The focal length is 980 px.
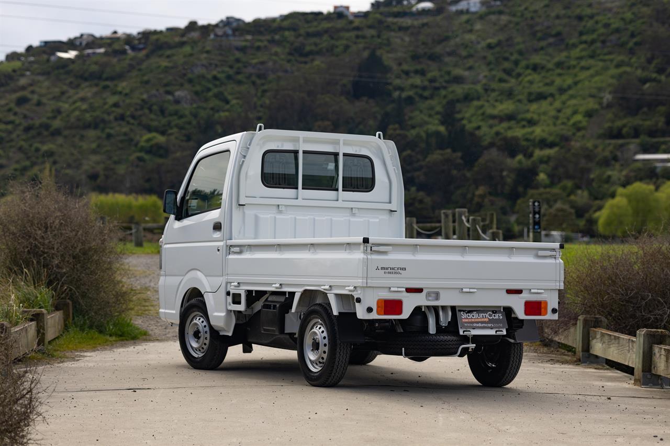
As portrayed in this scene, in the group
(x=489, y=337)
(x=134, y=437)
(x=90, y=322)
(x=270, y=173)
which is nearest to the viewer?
(x=134, y=437)

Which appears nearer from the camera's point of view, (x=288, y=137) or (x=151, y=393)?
(x=151, y=393)

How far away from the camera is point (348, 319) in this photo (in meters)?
9.08

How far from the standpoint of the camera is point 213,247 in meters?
11.0

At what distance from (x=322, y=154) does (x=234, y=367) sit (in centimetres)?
272

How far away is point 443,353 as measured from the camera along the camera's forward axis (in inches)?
355

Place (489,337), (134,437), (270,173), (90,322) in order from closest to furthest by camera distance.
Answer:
1. (134,437)
2. (489,337)
3. (270,173)
4. (90,322)

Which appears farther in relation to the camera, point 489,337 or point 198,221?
point 198,221

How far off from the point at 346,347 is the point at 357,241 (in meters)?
1.07

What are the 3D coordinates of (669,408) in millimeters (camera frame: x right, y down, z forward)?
(2940, 1632, 8648)

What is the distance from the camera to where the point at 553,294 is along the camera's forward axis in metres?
9.43

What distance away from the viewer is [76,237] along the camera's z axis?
13.9 m

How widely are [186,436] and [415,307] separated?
2.73 metres

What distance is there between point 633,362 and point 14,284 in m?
7.98

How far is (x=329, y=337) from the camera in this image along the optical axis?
9.05 meters

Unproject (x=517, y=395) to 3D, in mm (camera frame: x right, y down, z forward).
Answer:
(1753, 1650, 9438)

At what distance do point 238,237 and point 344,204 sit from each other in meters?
1.39

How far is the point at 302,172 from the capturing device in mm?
11438

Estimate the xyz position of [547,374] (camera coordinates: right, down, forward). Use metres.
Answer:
(2.40, 1.71, 11.13)

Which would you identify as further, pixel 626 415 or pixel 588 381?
pixel 588 381

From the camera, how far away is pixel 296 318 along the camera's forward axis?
995 centimetres

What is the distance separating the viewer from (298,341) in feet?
31.4

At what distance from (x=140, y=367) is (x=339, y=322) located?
3473 mm
